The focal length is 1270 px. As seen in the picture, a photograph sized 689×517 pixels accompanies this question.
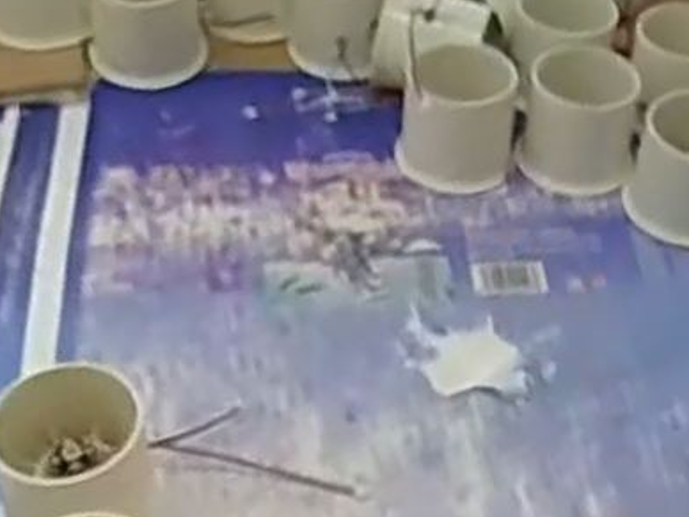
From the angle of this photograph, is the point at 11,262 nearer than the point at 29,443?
No

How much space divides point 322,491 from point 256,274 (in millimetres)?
112

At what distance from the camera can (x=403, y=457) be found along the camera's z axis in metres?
0.496

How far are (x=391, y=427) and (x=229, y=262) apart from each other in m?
0.109

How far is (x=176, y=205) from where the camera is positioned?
0.586 m

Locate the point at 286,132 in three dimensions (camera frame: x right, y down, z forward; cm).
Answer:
(-2.6, -6.1, 62.6)

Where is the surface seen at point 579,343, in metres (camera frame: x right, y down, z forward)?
(0.101, 0.036, 0.535)

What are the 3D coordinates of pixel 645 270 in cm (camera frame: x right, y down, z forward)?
(13.6, 0.6, 56.2)

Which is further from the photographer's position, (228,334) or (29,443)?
(228,334)

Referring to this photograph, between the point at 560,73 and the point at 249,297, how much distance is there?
0.186m

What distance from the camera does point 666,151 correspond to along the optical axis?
0.560 metres

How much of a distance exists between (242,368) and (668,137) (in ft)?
0.718

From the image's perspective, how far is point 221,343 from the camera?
1.752 feet

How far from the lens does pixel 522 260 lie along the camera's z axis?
1.849 feet

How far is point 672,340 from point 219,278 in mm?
196

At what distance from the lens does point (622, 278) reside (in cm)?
55.9

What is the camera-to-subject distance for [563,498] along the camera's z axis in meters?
0.479

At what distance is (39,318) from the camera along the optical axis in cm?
54.0

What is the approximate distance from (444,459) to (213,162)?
0.641 ft

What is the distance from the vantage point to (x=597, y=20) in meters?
0.618
